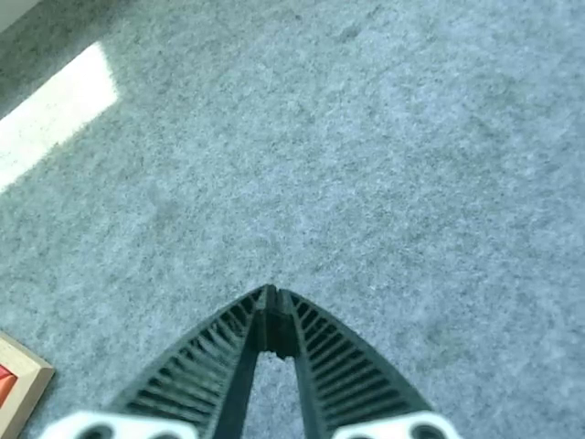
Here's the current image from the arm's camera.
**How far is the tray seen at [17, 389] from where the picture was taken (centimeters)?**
18.6 cm

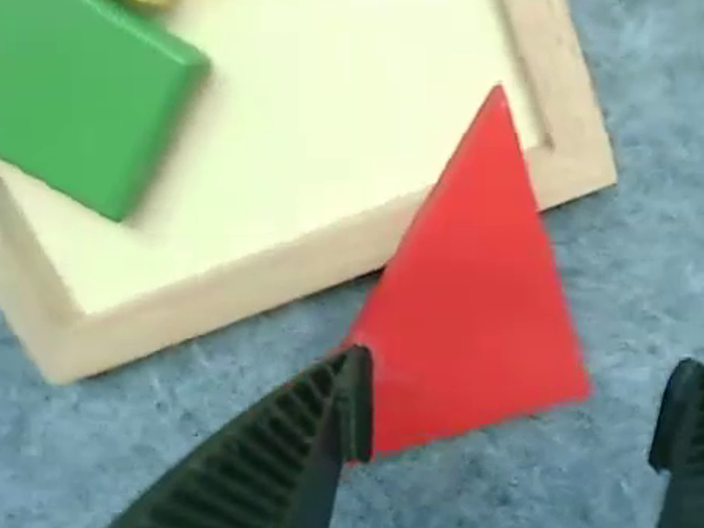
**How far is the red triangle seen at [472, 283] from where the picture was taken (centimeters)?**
12.9 cm

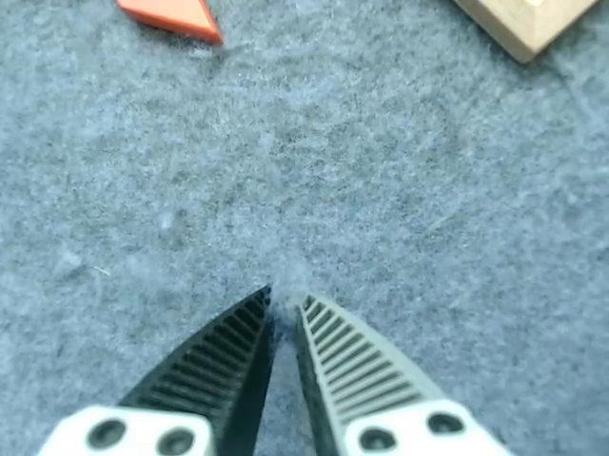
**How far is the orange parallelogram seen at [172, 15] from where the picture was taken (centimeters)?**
13.3 cm

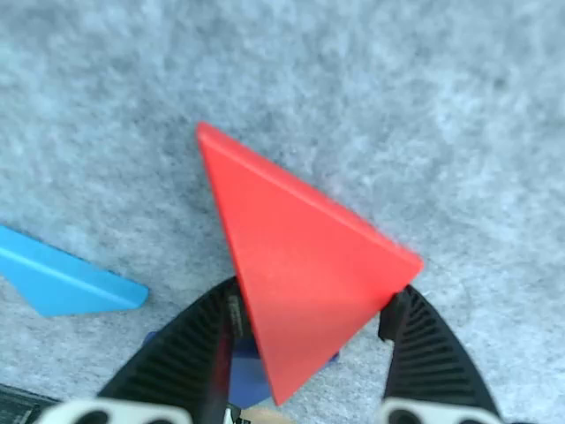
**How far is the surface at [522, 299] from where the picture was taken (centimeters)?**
11.6 cm

